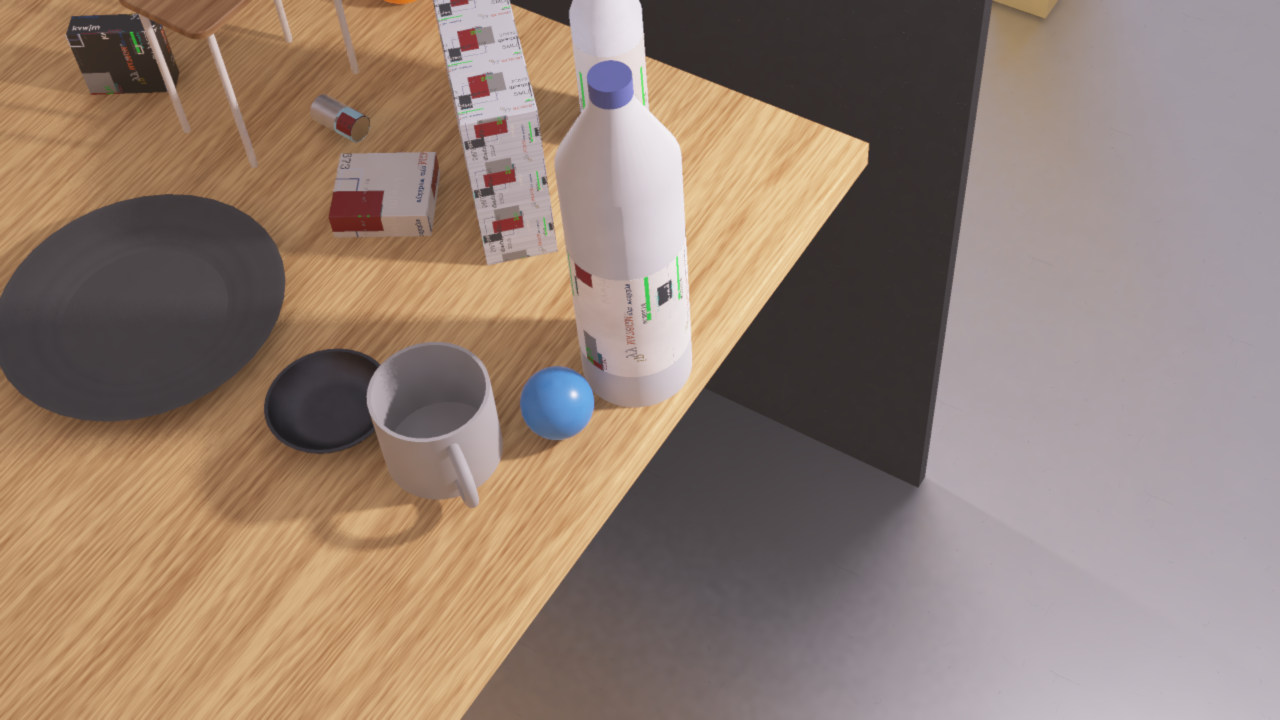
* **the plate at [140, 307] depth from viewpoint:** 1.41 metres
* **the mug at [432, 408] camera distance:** 1.33 metres
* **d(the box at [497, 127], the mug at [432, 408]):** 0.23 metres
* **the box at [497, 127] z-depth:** 1.30 metres
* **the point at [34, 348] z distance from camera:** 1.38 metres
